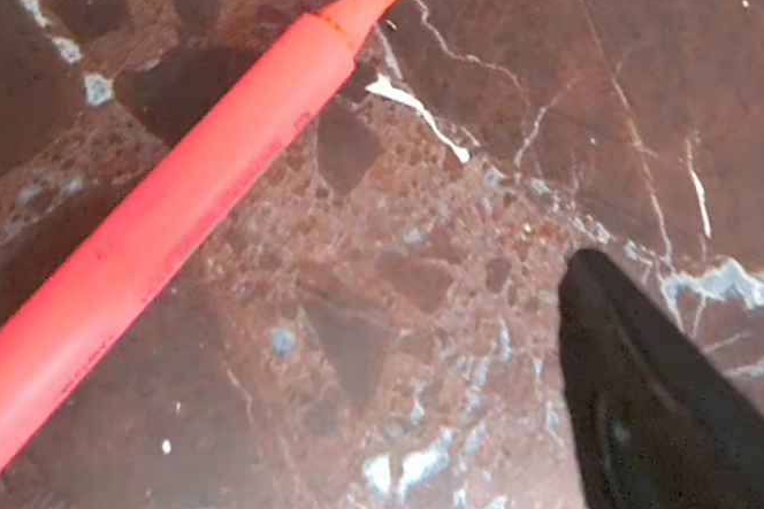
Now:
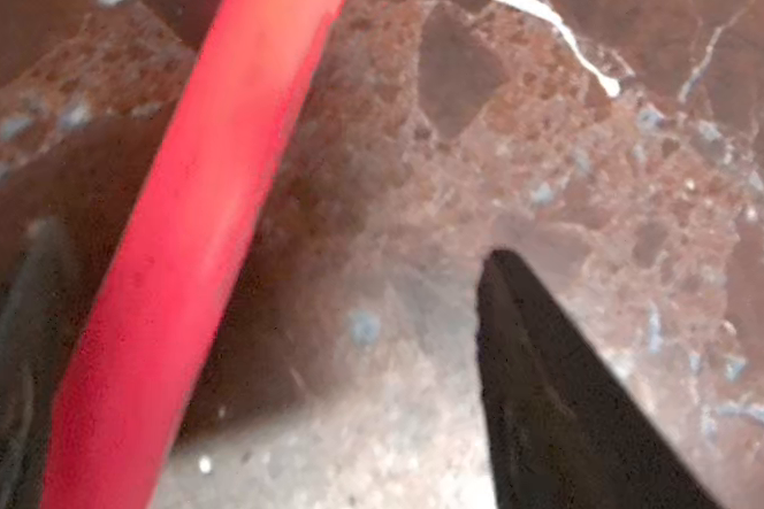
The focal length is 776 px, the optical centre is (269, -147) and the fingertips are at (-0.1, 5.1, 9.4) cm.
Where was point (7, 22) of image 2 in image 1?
[25, 120]
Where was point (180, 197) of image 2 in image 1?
[131, 229]
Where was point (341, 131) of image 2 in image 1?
[262, 192]
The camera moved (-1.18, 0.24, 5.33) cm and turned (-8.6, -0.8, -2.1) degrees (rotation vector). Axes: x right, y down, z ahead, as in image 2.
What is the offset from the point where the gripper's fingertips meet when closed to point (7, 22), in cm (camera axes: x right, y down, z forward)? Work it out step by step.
In image 1: (25, 120)
Lens distortion: small, but non-square pixels can throw off triangulation
Depth ≈ 10.4 cm
Right of the camera ≈ -3.5 cm
Down from the camera ≈ 2.1 cm
From the fingertips = (right, down, depth) - fingertips = (-3.5, 2.1, 10.4) - (-0.1, 5.1, 9.4) = (-3.4, -3.0, 1.0) cm
Would the fingertips close on that exact spot? no
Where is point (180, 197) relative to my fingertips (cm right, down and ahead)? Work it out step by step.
In image 1: (131, 229)
Lens distortion: small, but non-square pixels can throw off triangulation
Depth ≈ 9.3 cm
Right of the camera ≈ -1.1 cm
Down from the camera ≈ 3.9 cm
From the fingertips = (right, down, depth) - fingertips = (-1.1, 3.9, 9.3) - (-0.1, 5.1, 9.4) = (-1.0, -1.2, -0.1) cm
Would the fingertips close on that exact spot? maybe
